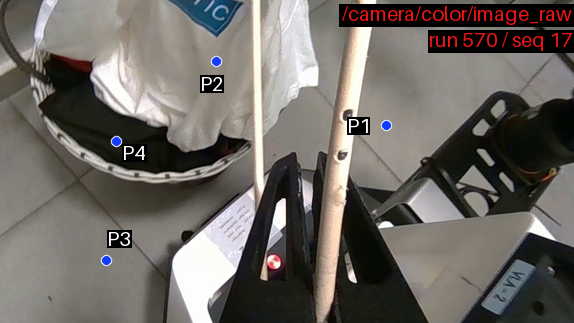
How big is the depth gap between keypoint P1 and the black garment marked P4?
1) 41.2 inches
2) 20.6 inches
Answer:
2
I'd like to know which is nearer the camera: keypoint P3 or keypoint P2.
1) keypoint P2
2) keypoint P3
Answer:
1
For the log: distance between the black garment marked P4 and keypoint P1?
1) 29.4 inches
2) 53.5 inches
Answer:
1
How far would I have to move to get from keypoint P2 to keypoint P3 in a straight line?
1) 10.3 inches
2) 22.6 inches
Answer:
2
